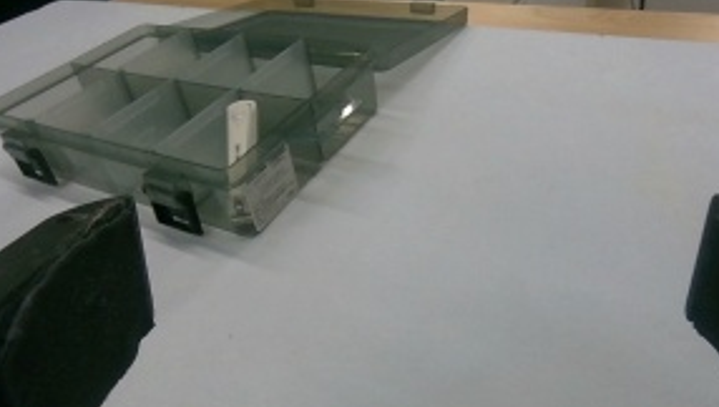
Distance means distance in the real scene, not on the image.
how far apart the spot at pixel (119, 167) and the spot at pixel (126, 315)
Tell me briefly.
Best guess: 21.3 centimeters.
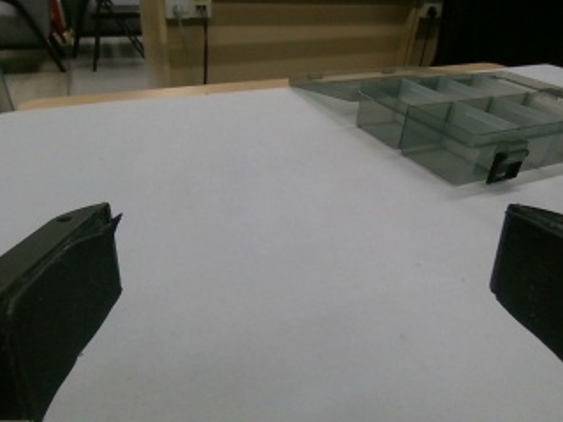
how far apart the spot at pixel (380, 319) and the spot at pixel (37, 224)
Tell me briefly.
Best guess: 19.5 centimeters.
